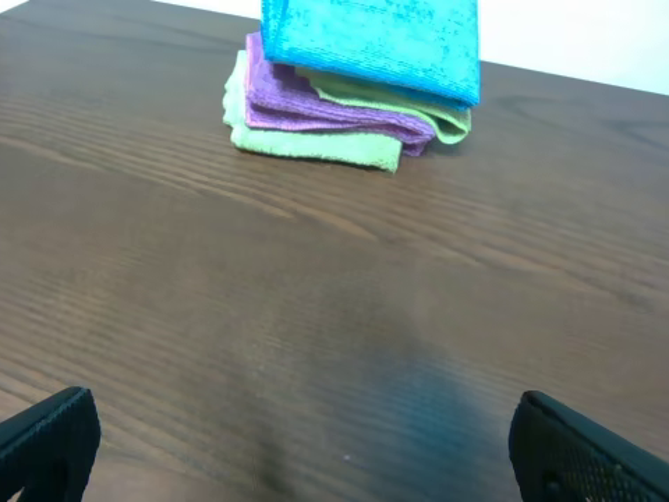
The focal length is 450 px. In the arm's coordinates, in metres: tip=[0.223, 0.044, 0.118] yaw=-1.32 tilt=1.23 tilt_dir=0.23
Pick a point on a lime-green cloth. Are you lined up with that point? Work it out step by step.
Lime-green cloth: at (311, 142)
Going straight down, the gripper lands: below the picture
Offset right in the picture ≈ 0.016 m
Offset up in the picture ≈ 0.273 m
Picture right, in the arm's axes = (cos(yaw), sin(yaw)) = (cos(-1.32), sin(-1.32)) = (0.248, -0.969)
Picture up, in the arm's axes = (-sin(yaw), cos(yaw)) = (0.969, 0.248)
Move = offset right · picture right + offset up · picture up = 0.016 · (0.248, -0.969) + 0.273 · (0.969, 0.248) = (0.269, 0.052) m
Goal = tip + move = (0.223, 0.044) + (0.269, 0.052) = (0.492, 0.096) m
Length of the move = √(0.269² + 0.052²) = 0.274 m
Lined up (within 0.02 m)? 0.274 ≥ 0.02, so no
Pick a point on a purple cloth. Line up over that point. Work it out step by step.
Purple cloth: at (297, 101)
Going straight down, the gripper lands: below the picture
Offset right in the picture ≈ 0.002 m
Offset up in the picture ≈ 0.273 m
Picture right, in the arm's axes = (cos(yaw), sin(yaw)) = (cos(-1.32), sin(-1.32)) = (0.248, -0.969)
Picture up, in the arm's axes = (-sin(yaw), cos(yaw)) = (0.969, 0.248)
Move = offset right · picture right + offset up · picture up = 0.002 · (0.248, -0.969) + 0.273 · (0.969, 0.248) = (0.265, 0.066) m
Goal = tip + move = (0.223, 0.044) + (0.265, 0.066) = (0.488, 0.110) m
Length of the move = √(0.265² + 0.066²) = 0.273 m
Lined up before moving (within 0.02 m)? 0.273 ≥ 0.02, so no
